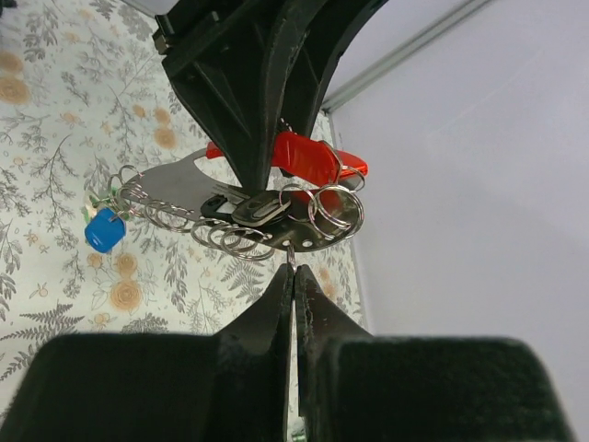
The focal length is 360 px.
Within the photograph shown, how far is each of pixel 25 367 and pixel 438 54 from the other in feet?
3.025

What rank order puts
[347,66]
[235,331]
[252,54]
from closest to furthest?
1. [235,331]
2. [252,54]
3. [347,66]

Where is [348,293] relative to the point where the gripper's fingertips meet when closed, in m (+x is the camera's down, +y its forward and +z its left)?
(0.132, 0.651, -0.113)

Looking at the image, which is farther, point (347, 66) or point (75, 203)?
point (347, 66)

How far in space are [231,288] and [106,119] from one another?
31.4 centimetres

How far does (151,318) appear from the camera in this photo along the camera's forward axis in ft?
1.557

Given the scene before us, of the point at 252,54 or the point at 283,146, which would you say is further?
the point at 283,146

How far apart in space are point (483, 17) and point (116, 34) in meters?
0.723

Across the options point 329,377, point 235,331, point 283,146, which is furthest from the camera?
point 283,146

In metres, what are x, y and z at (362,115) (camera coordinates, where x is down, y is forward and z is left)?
(-0.290, 0.952, -0.170)

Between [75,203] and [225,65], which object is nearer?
[225,65]

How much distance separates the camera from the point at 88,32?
0.543m

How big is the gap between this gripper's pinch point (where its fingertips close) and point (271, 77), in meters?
0.088

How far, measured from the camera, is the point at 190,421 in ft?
0.097

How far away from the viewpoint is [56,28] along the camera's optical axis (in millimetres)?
509

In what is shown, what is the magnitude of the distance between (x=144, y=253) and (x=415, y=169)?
597 mm

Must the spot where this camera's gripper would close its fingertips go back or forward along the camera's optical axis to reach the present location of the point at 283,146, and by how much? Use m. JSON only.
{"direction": "forward", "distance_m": 0.045}

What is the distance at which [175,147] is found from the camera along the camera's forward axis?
590mm

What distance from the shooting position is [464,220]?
71.9cm

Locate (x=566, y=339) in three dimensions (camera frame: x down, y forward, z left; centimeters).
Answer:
(18.4, 57.5, -43.4)

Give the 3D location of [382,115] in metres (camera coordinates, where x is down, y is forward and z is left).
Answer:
(-0.275, 0.904, -0.213)

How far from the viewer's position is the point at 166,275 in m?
0.508

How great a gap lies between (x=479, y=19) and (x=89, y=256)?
33.98 inches

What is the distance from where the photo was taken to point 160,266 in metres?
0.507

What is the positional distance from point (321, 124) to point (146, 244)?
1.995 feet

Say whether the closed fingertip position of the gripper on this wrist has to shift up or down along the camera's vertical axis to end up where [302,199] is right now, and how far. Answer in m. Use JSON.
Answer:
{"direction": "up", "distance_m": 0.030}

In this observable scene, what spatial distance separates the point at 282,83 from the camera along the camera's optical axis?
0.173m
